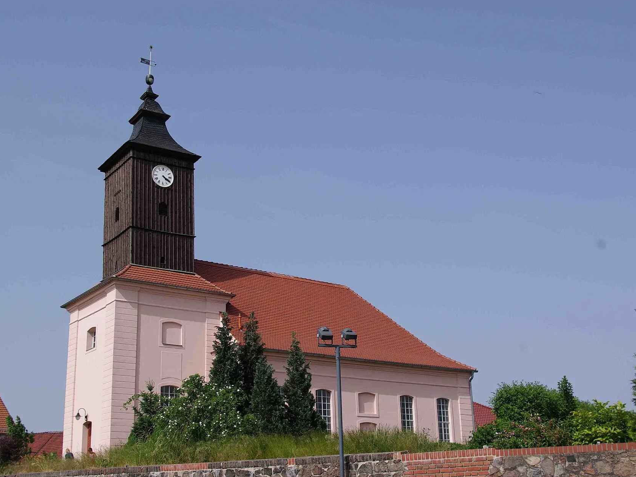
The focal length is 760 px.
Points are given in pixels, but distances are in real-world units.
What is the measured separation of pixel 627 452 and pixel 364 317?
27.0 m

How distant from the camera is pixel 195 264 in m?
35.0

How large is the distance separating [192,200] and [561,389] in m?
17.7

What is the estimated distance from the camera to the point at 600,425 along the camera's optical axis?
1485 centimetres

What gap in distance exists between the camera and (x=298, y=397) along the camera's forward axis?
87.0 ft

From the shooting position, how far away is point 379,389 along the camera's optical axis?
35.2 meters

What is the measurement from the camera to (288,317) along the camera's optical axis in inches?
1394

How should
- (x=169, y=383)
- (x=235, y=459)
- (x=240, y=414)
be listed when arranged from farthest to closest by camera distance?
(x=169, y=383), (x=240, y=414), (x=235, y=459)

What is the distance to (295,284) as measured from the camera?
38940mm

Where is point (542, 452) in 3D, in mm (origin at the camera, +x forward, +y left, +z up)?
(13289, -3882, -3711)

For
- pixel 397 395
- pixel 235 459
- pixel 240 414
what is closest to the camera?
pixel 235 459

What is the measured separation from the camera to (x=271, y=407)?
84.5 feet

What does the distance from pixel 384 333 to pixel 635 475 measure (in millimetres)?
26212

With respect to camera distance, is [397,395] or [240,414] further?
[397,395]

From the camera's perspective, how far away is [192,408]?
23.9 m

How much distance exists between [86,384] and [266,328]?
25.9 feet

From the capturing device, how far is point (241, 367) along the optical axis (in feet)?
93.5

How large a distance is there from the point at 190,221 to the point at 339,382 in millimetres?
18890

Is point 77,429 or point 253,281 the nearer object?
point 77,429

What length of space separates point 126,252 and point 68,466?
12643 millimetres

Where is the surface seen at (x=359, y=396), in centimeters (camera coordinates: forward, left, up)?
(3454, -189, -716)

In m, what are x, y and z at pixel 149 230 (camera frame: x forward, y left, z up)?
(32.30, 7.17, 0.32)

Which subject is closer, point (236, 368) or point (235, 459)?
point (235, 459)
